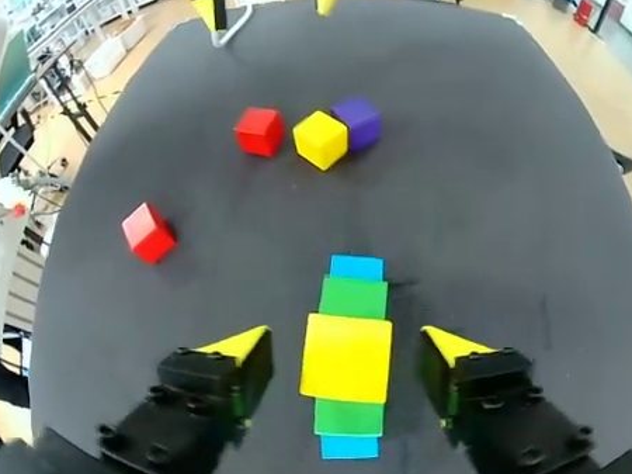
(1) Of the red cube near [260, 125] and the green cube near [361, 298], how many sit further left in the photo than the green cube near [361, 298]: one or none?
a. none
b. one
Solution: b
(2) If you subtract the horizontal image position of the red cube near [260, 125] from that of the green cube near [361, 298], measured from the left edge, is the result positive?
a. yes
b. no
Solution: a
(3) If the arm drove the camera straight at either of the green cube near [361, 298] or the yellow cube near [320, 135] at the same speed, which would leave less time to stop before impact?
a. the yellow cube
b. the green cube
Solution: b
